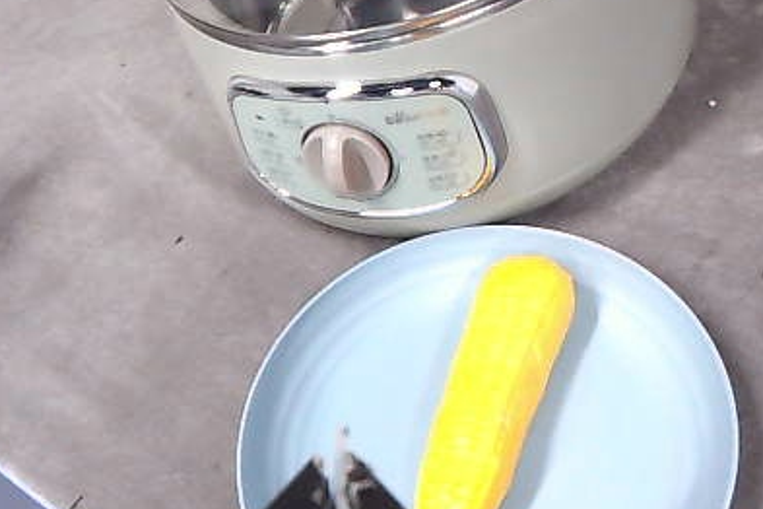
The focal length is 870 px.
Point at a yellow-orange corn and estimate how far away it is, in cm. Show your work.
Position in the image: (496, 395)
Endpoints: (446, 386), (532, 417)
Span in pixels = sqrt((532 - 446)**2 + (417 - 386)**2) = 91 px
Actual span ~ 3.6 cm
Depth = focal length * actual span / span in pixels = 870 * 3.6 / 91 = 34.4 cm
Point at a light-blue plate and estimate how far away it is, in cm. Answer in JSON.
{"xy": [661, 430], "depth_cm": 34.6}
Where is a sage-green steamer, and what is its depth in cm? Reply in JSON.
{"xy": [573, 61], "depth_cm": 34.8}
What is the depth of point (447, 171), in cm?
36.9
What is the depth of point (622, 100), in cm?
37.7
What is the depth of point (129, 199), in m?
0.528
